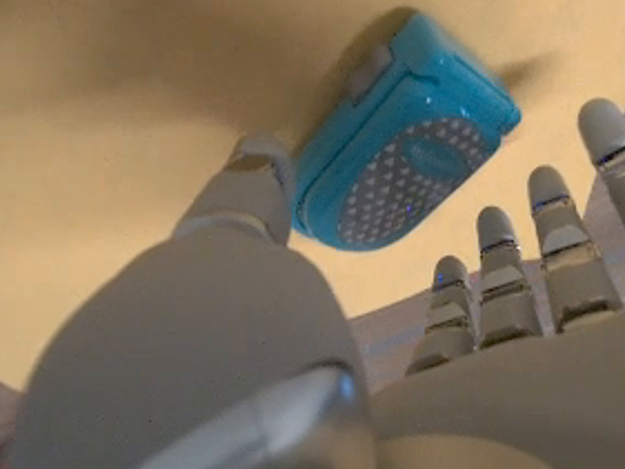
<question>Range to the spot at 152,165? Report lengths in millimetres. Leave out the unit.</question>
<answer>179</answer>
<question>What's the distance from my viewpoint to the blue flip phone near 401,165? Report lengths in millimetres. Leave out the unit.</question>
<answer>163</answer>
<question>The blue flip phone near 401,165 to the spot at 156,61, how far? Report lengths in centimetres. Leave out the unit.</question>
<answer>8</answer>
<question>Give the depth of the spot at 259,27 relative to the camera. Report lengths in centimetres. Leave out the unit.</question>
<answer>15</answer>
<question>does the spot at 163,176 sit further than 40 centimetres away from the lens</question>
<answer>no</answer>
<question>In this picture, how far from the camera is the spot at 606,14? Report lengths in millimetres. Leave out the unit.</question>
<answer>169</answer>
